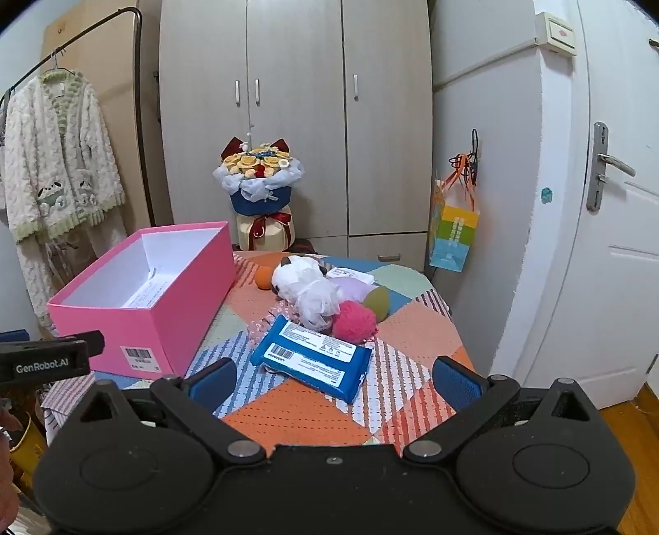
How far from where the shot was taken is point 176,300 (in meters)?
0.327

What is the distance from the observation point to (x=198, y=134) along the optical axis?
95.1 cm

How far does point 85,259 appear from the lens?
116.8cm

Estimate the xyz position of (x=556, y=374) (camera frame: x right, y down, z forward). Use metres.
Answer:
(0.719, 0.269, 0.771)

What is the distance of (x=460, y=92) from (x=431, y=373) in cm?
96.0

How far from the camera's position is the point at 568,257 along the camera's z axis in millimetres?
588

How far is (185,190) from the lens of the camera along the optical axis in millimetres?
1044

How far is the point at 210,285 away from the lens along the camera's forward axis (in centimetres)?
43.9

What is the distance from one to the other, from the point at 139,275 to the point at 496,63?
39.19 inches

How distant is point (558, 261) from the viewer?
0.597 meters

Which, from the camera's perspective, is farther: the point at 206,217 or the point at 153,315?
the point at 206,217

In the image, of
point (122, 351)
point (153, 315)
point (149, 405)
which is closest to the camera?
point (149, 405)

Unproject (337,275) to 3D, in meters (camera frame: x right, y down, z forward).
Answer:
(0.008, -0.025, 0.528)

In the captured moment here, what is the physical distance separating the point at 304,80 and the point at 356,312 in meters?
0.948

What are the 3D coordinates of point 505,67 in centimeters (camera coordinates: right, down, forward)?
(43.5, -56.2, 52.4)

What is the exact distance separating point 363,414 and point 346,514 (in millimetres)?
277

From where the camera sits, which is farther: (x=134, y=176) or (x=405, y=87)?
(x=134, y=176)

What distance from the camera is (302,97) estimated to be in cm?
94.2

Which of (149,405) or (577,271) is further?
(577,271)

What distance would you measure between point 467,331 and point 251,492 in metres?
0.998

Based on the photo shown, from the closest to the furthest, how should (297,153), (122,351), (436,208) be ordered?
(122,351), (436,208), (297,153)

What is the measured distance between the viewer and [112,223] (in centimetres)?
107.6

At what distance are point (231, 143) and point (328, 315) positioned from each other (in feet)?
2.586
